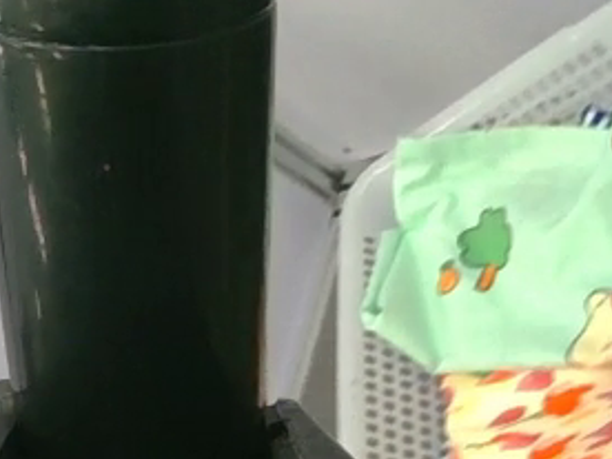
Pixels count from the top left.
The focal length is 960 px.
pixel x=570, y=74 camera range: 0.658 m
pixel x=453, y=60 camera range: 0.812 m
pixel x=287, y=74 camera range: 0.884 m
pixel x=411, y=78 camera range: 0.846 m
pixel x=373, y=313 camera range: 0.672 m
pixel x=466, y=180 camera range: 0.699 m
